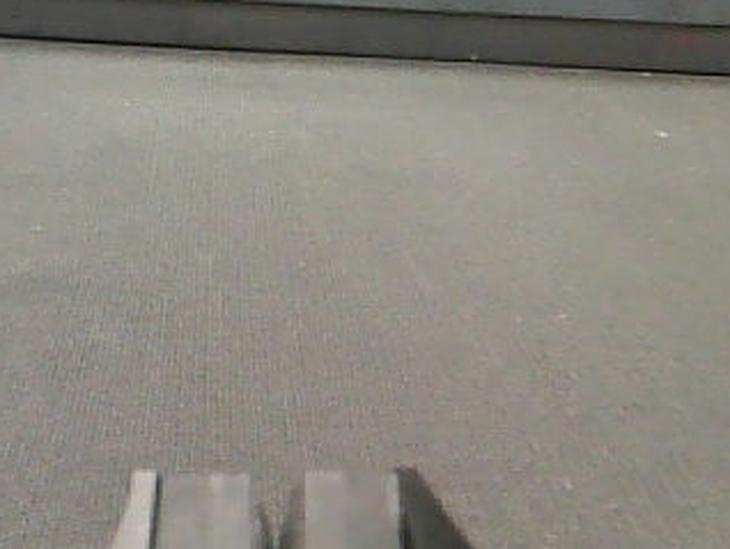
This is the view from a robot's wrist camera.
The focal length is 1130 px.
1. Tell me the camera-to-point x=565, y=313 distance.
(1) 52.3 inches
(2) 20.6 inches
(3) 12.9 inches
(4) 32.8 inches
2
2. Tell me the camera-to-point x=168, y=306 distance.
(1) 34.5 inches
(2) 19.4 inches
2
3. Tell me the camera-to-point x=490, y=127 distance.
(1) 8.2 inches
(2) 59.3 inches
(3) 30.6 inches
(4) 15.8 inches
3
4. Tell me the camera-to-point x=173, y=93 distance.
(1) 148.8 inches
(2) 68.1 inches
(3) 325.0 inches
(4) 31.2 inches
4
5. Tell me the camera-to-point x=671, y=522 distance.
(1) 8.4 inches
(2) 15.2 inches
2
